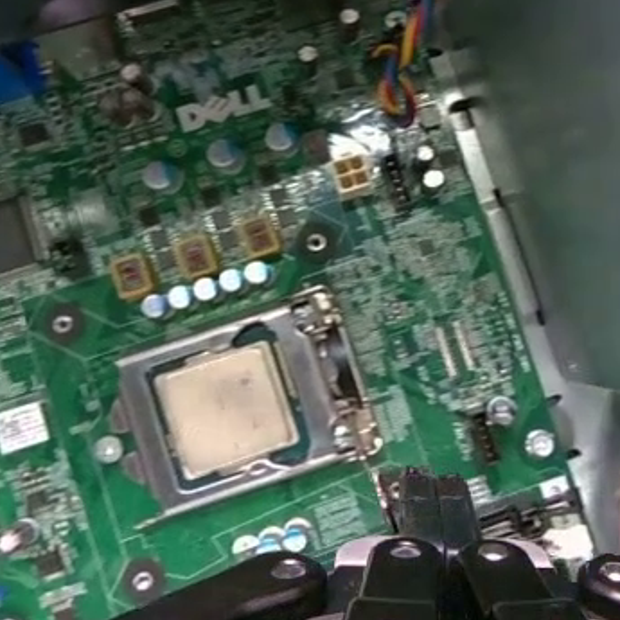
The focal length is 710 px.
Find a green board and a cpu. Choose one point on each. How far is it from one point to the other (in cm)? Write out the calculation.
Green board: pixel (49, 286), depth ~ 20.1 cm
Cpu: pixel (218, 410), depth ~ 19.7 cm
Difference across the image ~ 6.0 cm
Depth difference = 20.1 - 19.7 = 0.4 cm
Total distance = sqrt(difference across the image**2 + depth difference**2) = sqrt(6.0**2 + 0.4**2) = 6.0 cm
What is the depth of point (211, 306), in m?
0.204
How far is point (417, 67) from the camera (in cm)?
21.5
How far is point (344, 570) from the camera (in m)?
0.115
